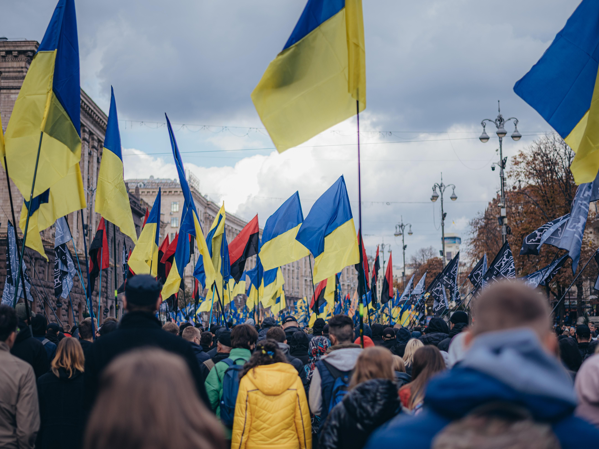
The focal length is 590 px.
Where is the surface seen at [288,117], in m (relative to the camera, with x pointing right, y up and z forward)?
(-0.12, 1.18, 6.53)

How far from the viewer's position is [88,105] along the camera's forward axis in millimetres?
50114

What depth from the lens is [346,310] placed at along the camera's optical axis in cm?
3134

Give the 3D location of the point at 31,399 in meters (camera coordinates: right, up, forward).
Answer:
(-1.95, -1.27, 4.26)

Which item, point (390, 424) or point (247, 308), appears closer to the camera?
point (390, 424)

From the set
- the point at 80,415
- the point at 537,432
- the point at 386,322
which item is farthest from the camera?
the point at 386,322

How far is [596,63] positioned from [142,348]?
7.70 m

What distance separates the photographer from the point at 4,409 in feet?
13.6

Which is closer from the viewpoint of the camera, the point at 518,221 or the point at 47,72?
the point at 47,72

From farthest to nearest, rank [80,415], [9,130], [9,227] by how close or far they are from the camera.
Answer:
[9,227]
[9,130]
[80,415]

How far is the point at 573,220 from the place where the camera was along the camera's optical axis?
9.82m

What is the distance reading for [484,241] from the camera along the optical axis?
42.1m

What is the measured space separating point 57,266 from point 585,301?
38.2 meters

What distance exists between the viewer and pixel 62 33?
8.15m

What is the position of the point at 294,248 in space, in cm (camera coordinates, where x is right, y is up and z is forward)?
(-13, -62, 1537)

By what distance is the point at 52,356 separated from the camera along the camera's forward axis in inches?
281

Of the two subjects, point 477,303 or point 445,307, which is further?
point 445,307

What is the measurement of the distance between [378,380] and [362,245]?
6.40 meters

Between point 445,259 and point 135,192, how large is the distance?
36019 millimetres

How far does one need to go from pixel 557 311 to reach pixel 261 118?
37071mm

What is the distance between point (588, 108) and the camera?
7.81 meters

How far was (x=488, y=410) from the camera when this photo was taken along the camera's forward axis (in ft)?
6.17

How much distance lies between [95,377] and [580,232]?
27.5ft
